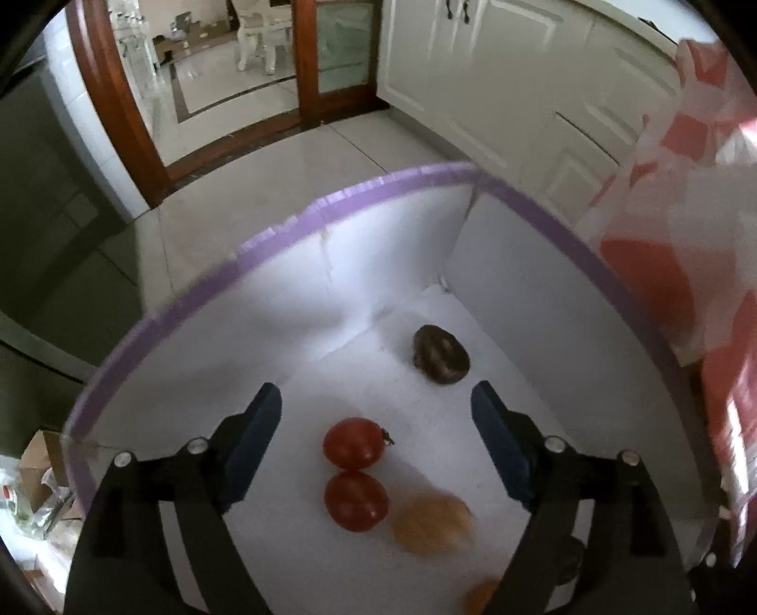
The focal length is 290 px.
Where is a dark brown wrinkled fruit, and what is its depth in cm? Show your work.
Pixel: (441, 354)
Endpoints: (415, 332), (462, 379)
Size in the image = √((462 − 415)² + (379 − 332)²) = 66 px
Real size ≈ 4.1 cm
Distance from the camera = focal length × real size / size in the image = 290 × 4.1 / 66 = 18.0 cm
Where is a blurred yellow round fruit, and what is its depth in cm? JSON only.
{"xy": [432, 523], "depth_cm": 13.4}
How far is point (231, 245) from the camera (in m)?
0.791
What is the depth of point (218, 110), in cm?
113.8
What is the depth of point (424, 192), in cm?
12.4
